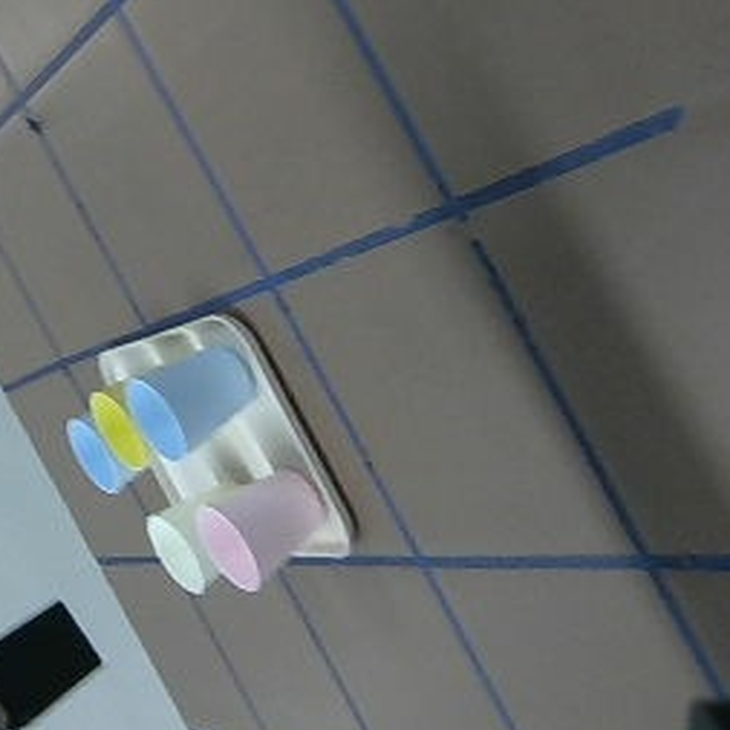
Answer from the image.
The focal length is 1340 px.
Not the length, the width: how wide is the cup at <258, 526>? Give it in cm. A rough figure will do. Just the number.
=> 7
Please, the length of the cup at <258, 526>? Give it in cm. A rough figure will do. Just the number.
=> 10
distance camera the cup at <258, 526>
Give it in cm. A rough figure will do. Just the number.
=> 105
